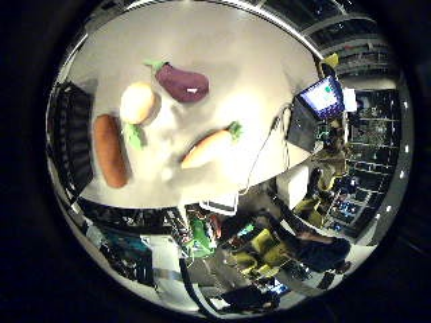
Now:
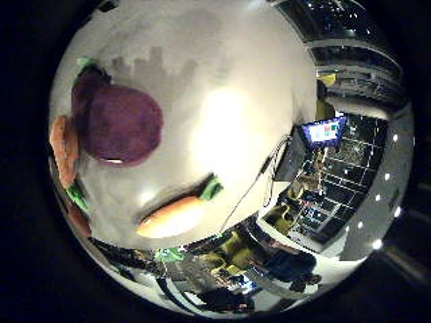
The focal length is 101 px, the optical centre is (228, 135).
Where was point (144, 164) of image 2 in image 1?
[197, 111]
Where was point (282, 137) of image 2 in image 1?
[284, 104]
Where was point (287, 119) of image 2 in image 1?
[285, 90]
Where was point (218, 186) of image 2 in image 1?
[239, 125]
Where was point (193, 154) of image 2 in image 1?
[222, 107]
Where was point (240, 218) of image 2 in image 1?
[264, 177]
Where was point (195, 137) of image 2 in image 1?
[223, 98]
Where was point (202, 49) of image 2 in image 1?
[218, 57]
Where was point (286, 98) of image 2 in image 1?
[279, 76]
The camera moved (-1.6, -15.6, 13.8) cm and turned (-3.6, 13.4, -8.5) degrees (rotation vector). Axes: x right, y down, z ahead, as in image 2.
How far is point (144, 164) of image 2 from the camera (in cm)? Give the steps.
Same point in image 1: (197, 111)
Lens distortion: too large to triangulate
Depth ≈ 12.8 cm
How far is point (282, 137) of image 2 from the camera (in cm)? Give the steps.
Same point in image 1: (284, 104)
Lens distortion: too large to triangulate
Depth ≈ 35.5 cm
